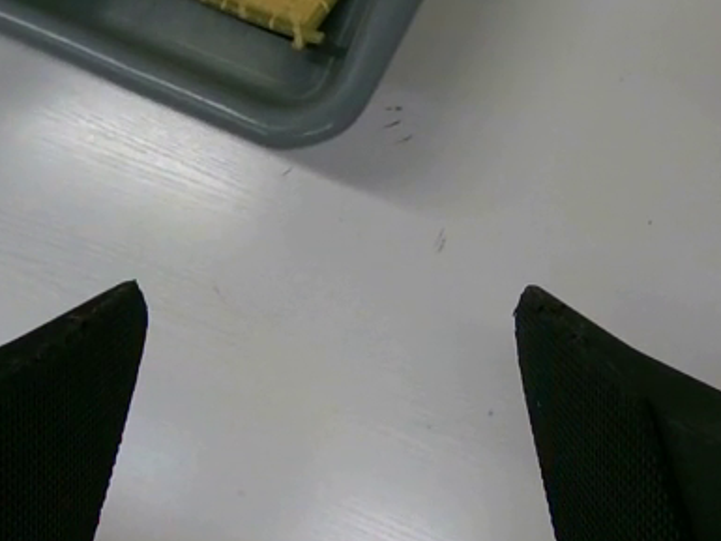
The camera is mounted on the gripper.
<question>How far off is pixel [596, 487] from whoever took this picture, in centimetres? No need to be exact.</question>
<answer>about 10cm</answer>
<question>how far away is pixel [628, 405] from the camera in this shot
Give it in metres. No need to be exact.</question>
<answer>about 0.09m</answer>
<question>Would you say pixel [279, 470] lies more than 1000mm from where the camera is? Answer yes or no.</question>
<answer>no</answer>
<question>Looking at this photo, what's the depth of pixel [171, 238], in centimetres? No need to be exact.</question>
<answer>about 52cm</answer>
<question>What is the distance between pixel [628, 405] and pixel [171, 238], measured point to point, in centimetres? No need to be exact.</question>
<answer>about 46cm</answer>
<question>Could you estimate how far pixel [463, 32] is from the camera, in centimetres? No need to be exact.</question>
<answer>about 51cm</answer>
